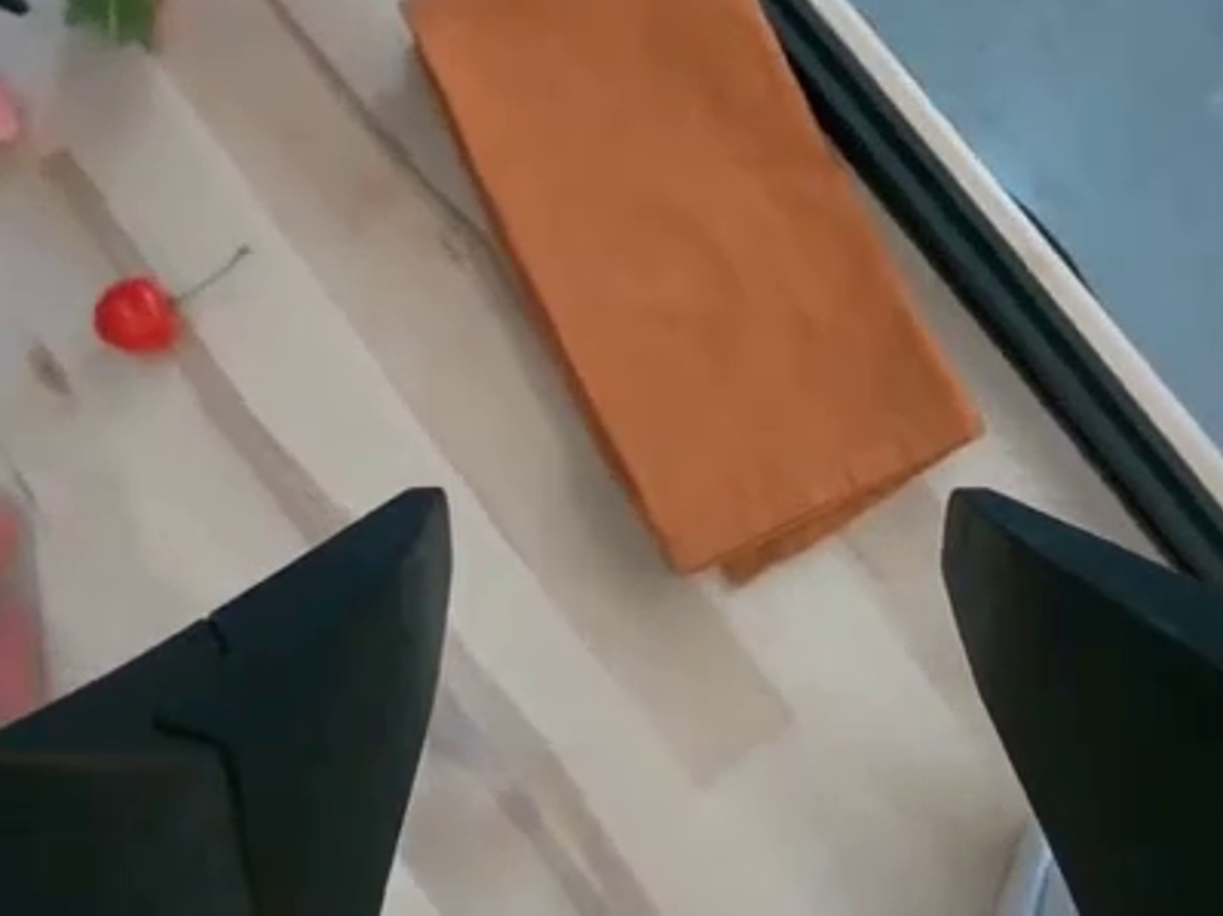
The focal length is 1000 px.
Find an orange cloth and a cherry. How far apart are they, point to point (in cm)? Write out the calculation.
Orange cloth: at (773, 399), depth: about 34.8 cm
Cherry: at (139, 329), depth: about 33.3 cm
Difference in the image plane: about 21.5 cm
Depth difference = 34.8 - 33.3 = 1.5 cm
Total distance = sqrt(difference in the image plane^2 + depth difference^2) = sqrt(21.5^2 + 1.5^2) = 21.6 cm
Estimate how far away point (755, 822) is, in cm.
33.7
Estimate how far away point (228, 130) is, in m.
0.365
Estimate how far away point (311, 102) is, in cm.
36.9
